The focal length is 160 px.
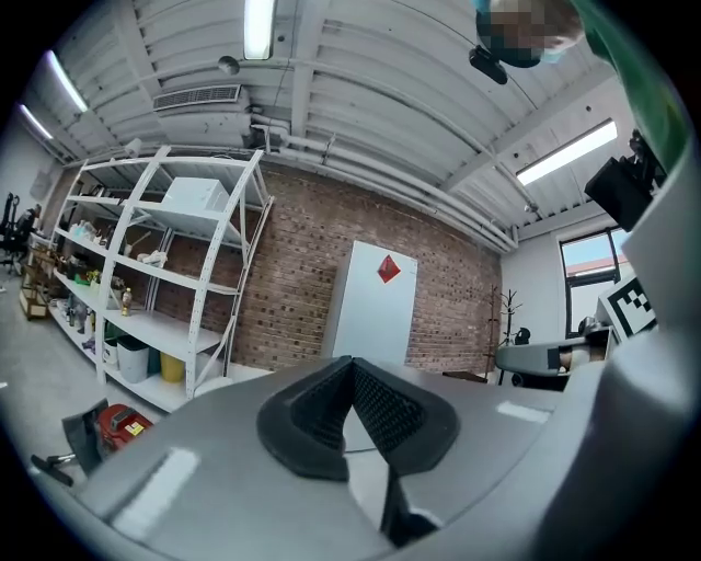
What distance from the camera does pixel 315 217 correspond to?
1.674 m

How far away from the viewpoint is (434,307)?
6.163ft

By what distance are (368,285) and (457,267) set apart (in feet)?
5.880

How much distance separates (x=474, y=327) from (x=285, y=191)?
10.172 ft

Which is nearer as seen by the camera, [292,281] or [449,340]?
[292,281]

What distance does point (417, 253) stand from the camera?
1942 mm

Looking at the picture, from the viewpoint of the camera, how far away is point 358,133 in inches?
58.48

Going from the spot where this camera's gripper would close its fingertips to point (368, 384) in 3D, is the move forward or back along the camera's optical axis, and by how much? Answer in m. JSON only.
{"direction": "back", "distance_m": 0.019}

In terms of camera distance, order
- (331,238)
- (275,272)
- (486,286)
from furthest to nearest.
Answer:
(486,286)
(331,238)
(275,272)

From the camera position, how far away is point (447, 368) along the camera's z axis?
180.7cm

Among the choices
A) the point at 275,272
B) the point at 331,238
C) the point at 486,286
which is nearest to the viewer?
the point at 275,272

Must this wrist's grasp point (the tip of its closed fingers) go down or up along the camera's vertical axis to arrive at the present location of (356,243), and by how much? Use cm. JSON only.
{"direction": "up", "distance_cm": 27.3}

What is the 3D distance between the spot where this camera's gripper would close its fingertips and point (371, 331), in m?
0.956

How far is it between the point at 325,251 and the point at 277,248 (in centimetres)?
47.6

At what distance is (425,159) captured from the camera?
162.4cm

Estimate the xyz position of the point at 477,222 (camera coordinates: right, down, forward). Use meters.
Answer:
(1.937, -0.806, 2.022)

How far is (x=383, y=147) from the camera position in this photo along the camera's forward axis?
5.272ft

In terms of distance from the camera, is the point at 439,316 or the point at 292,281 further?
the point at 439,316

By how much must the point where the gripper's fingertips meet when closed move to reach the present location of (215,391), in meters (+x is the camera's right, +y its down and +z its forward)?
(-0.074, 0.005, -0.050)

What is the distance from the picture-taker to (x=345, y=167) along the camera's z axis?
1.561 m

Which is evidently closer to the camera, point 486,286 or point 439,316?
point 439,316

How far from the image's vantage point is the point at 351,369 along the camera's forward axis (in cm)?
10.2

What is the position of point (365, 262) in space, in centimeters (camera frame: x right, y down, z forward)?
(12.1, -9.5, 106.6)

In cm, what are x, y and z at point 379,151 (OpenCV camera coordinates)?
(39.2, -150.0, 168.0)

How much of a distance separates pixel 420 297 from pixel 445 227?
3.884 feet

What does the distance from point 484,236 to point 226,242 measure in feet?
11.672

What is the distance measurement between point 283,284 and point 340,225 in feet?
2.798
